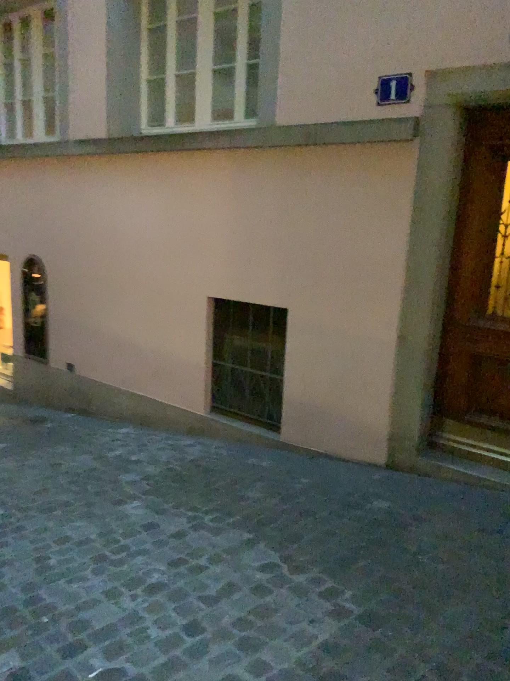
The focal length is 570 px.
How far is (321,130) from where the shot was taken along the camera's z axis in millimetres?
3512

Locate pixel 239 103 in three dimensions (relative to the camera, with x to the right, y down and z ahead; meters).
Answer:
(-0.11, -1.67, 4.13)

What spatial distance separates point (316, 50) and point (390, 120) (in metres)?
0.70

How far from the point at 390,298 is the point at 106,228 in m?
2.67

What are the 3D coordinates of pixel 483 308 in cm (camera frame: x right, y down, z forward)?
(135, -14, 333)

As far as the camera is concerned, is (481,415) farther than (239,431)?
No

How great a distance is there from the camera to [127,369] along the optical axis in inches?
195

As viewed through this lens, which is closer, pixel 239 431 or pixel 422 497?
pixel 422 497

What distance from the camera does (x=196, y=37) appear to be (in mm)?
4406

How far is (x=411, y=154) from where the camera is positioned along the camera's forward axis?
3.19 m

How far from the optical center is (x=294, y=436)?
3938 mm

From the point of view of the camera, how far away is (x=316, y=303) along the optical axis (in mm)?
3703

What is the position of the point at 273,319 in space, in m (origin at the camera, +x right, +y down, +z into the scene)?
(0.14, -0.10, 3.98)

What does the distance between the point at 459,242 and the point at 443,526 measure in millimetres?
1614

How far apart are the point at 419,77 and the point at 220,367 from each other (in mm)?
2448

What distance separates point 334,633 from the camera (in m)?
2.02

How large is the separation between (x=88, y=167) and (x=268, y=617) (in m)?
4.08

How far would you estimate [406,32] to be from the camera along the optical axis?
3.14 m

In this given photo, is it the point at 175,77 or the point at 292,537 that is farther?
the point at 175,77

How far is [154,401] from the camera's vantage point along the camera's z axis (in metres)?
4.78

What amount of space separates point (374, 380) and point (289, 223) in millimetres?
1165

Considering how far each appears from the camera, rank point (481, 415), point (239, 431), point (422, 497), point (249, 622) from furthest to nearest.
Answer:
point (239, 431)
point (481, 415)
point (422, 497)
point (249, 622)

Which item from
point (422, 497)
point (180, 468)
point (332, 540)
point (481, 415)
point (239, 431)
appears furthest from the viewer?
point (239, 431)
